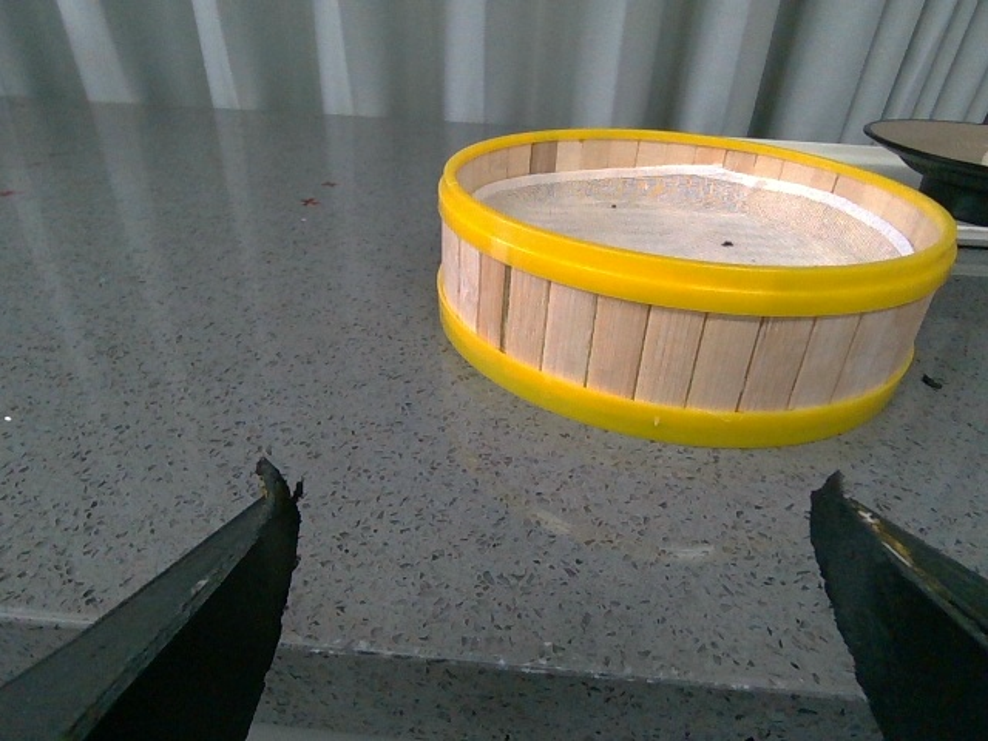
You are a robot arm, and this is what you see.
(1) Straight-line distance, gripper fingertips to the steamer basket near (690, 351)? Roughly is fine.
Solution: 12 centimeters
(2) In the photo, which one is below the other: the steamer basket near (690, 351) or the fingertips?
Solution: the fingertips
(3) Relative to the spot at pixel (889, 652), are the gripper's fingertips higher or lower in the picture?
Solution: higher
